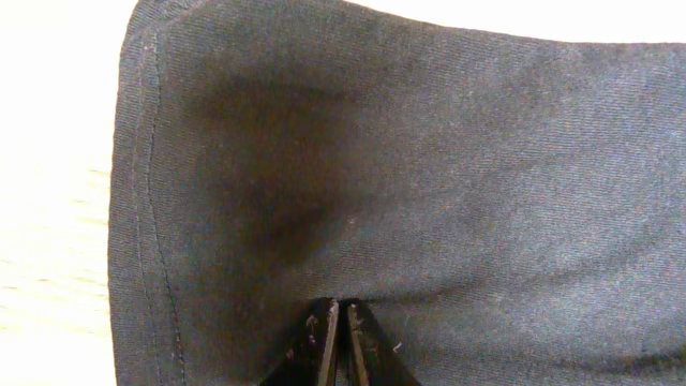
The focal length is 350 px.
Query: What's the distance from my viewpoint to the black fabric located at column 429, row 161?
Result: 4.0 inches
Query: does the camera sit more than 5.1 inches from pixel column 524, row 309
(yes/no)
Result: no
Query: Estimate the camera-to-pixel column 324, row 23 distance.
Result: 3.8 inches
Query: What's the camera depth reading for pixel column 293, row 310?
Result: 3.9 inches
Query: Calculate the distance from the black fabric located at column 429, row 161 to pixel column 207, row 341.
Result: 3.2 inches
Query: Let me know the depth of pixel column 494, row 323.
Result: 4.0 inches
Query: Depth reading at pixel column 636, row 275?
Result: 4.0 inches
